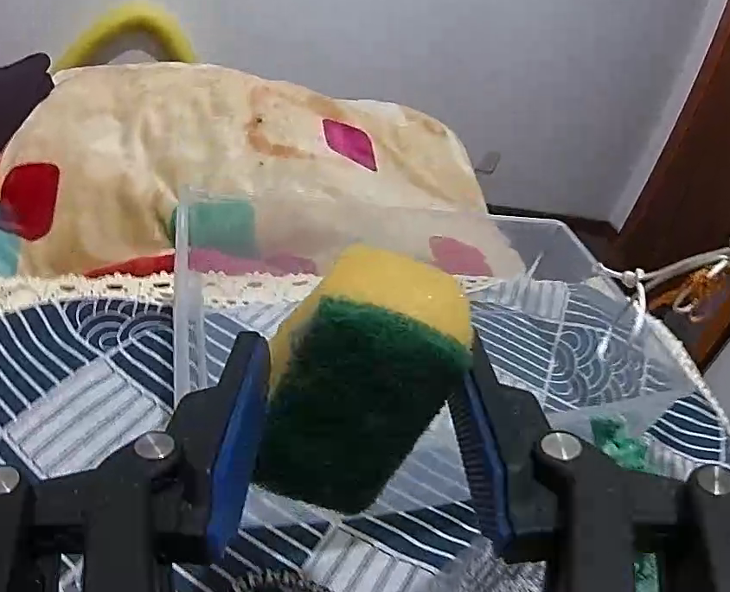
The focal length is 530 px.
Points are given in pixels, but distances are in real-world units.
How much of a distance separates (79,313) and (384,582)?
0.706ft

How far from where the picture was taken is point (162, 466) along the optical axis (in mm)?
75

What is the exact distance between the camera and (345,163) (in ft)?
2.328

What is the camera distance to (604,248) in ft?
7.552

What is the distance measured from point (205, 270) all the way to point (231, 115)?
0.445 meters

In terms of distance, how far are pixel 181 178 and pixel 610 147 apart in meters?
2.020

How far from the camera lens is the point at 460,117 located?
5.716 ft

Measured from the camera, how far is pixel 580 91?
181.9 cm

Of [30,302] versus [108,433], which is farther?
[30,302]

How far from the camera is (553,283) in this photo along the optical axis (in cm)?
36.0

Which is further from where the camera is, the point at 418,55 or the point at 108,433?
the point at 418,55

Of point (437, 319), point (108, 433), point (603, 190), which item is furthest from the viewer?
point (603, 190)

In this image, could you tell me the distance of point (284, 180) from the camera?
628 mm

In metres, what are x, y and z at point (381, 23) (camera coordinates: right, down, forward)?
(0.052, -0.802, 1.429)

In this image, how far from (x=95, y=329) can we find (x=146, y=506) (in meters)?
0.237

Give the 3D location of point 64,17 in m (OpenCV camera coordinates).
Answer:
(-0.820, -0.718, 1.121)

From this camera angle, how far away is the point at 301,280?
326mm

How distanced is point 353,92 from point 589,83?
3.155 ft

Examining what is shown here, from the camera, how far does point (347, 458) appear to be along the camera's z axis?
11.5 cm

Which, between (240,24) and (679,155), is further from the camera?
(679,155)

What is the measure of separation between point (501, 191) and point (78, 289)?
1921mm

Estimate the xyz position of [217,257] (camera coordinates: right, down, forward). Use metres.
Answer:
(-0.084, -0.021, 0.296)

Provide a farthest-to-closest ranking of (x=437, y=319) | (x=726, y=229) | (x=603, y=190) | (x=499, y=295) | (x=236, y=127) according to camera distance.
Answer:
(x=603, y=190)
(x=726, y=229)
(x=236, y=127)
(x=499, y=295)
(x=437, y=319)
